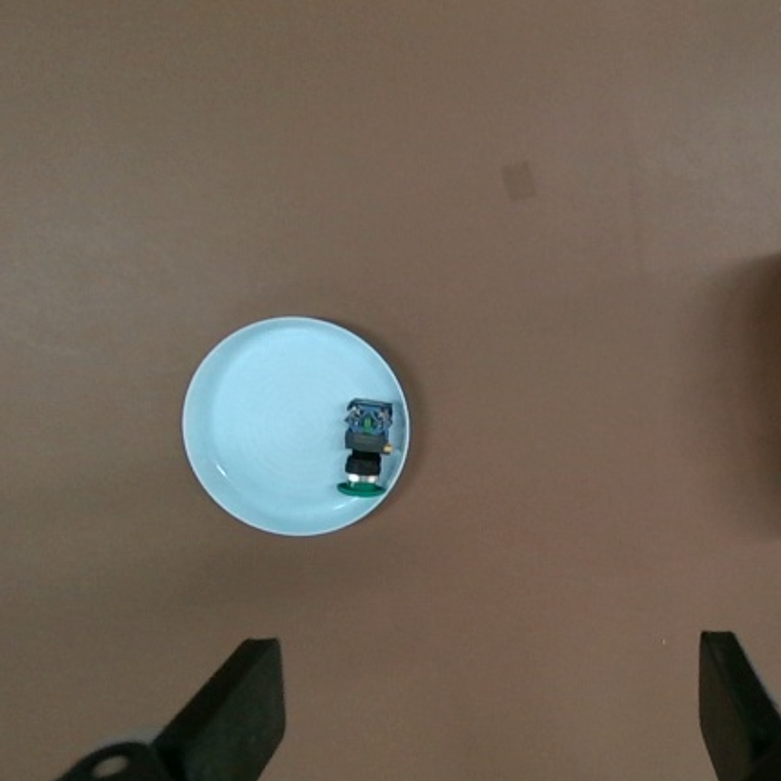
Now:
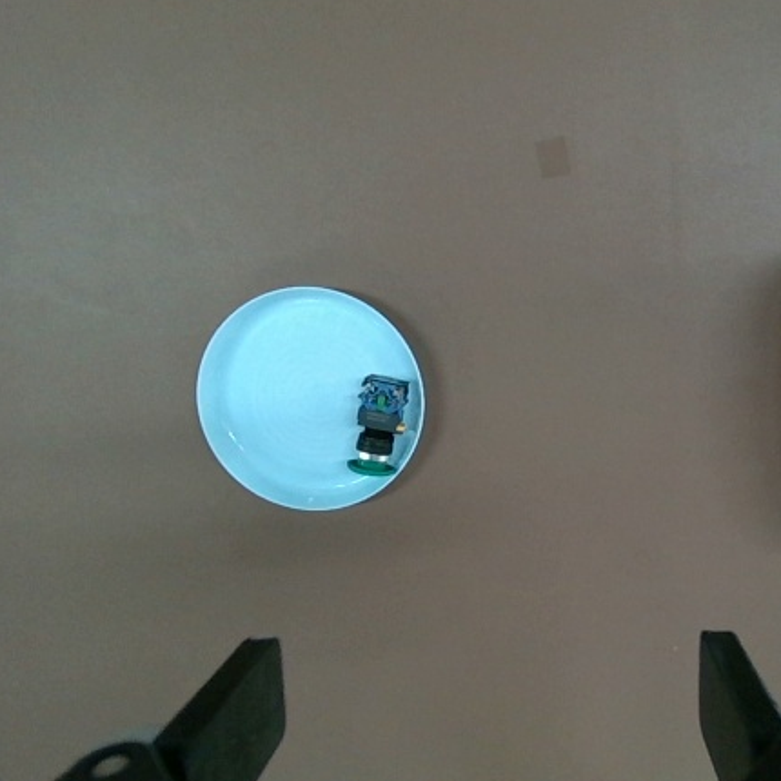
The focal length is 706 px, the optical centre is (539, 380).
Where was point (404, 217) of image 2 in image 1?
[378, 244]
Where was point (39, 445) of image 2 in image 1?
[21, 492]
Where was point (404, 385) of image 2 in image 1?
[388, 407]
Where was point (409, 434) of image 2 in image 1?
[396, 454]
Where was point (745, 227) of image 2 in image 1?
[702, 237]
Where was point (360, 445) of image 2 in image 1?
[349, 468]
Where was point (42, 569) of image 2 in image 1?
[30, 616]
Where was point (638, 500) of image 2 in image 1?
[619, 501]
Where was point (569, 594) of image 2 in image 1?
[559, 598]
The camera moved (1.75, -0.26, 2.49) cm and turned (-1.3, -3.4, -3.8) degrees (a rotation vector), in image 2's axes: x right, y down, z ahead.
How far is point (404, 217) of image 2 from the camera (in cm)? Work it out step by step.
In image 1: (378, 244)
Lens distortion: small
With the camera's turn undone = (378, 244) rotated by (1.3, 3.4, 3.8) degrees = (431, 220)
Disparity in x = 431 − 404 = 27 px
Pixels from centre = 431 − 539 = -108 px
Depth = (focal length × move right − pixels from centre × move ahead) ÷ disparity = (706 × 1.75 − (-108) × 2.49) ÷ 27 = (1235.5 − (-268.92)) ÷ 27 = 1504.42 ÷ 27 = 55.7 cm
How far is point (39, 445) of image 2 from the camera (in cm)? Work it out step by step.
In image 1: (21, 492)
Lens distortion: small
With the camera's turn undone = (21, 492) rotated by (1.3, 3.4, 3.8) degrees = (79, 440)
Disparity in x = 79 − 39 = 40 px
Pixels from centre = 79 − 539 = -460 px
Depth = (focal length × move right − pixels from centre × move ahead) ÷ disparity = (706 × 1.75 − (-460) × 2.49) ÷ 40 = (1235.5 − (-1145.4)) ÷ 40 = 2380.9 ÷ 40 = 59.5 cm
